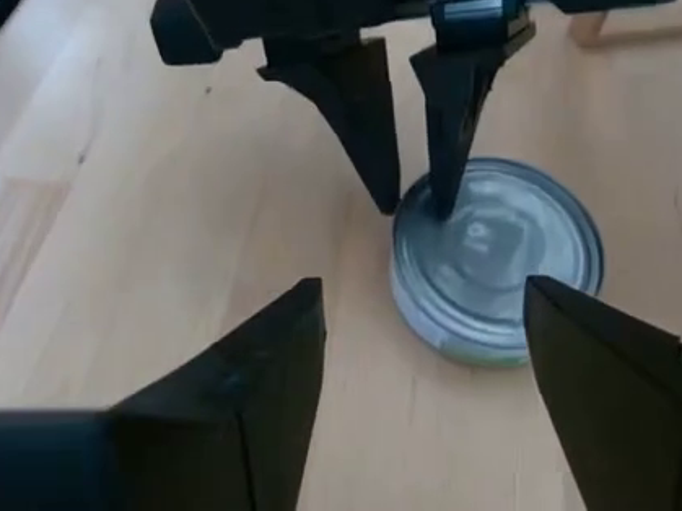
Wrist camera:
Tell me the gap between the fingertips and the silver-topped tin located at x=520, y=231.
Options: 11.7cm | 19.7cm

11.7cm

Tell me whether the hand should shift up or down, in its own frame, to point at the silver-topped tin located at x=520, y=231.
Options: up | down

down

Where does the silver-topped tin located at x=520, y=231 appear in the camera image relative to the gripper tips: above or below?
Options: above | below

above

